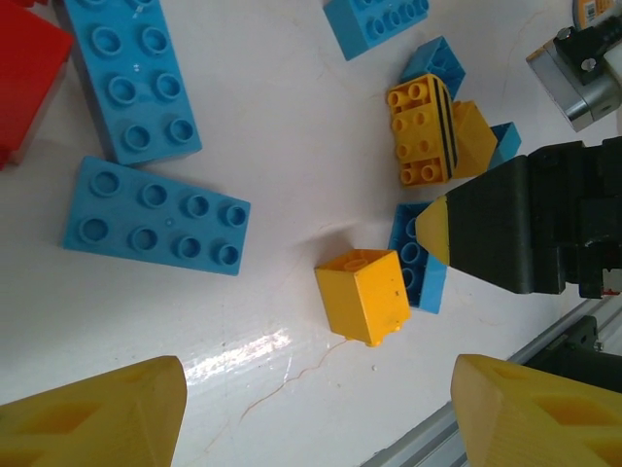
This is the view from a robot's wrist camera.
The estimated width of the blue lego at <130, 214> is 3 centimetres.
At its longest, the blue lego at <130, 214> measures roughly 6 centimetres.
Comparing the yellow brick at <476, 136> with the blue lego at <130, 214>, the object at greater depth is the yellow brick.
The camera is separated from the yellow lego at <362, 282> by 18 centimetres.
